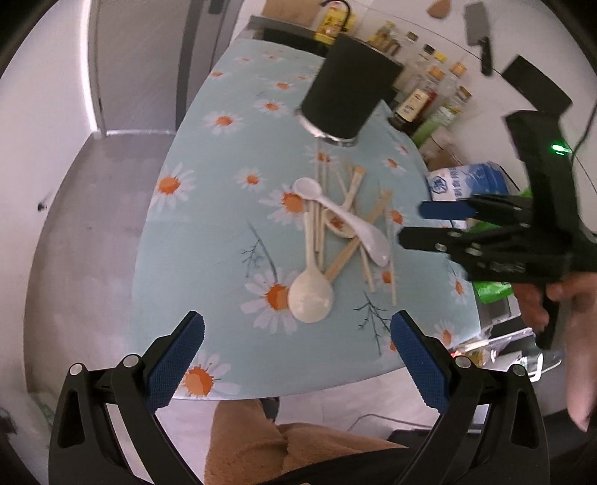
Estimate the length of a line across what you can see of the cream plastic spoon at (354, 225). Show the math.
Actual size ~ 13.8 cm
Opposite edges: (300, 178), (389, 256)
Size in the image = sqrt((389 - 300)**2 + (256 - 178)**2) = 118 px
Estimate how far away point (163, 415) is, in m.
0.656
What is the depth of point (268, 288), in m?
0.195
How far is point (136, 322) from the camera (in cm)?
14.0
